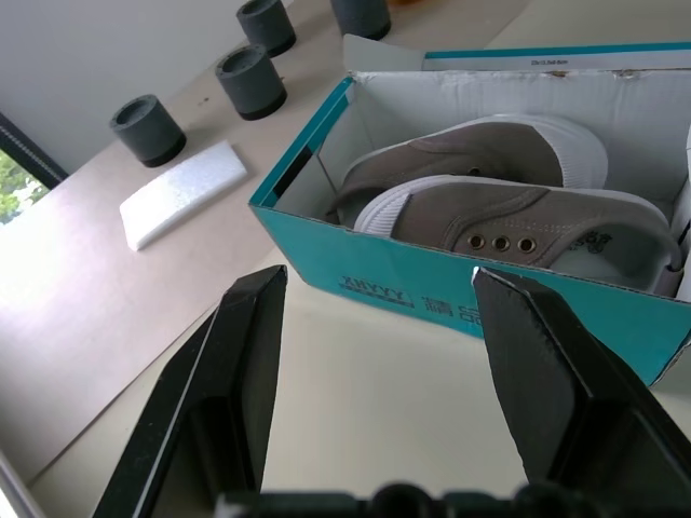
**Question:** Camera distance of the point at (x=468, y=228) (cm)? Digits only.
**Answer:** 21.8

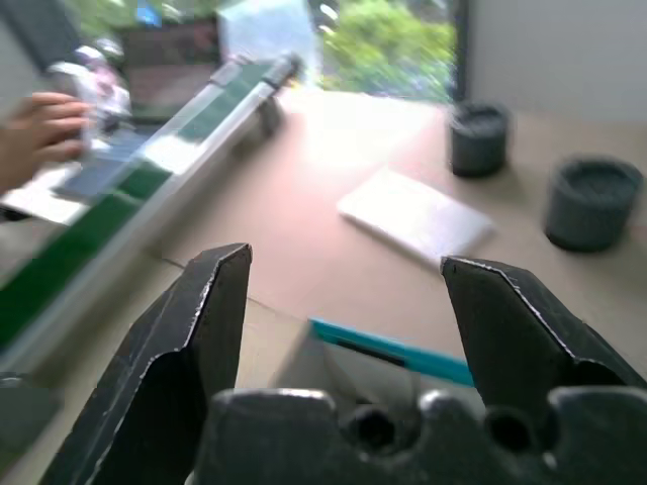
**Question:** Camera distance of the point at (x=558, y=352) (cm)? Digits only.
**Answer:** 6.2

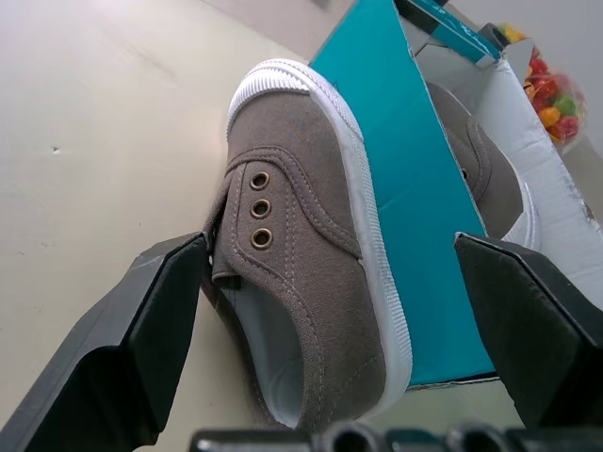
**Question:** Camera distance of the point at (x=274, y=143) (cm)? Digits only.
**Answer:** 13.8

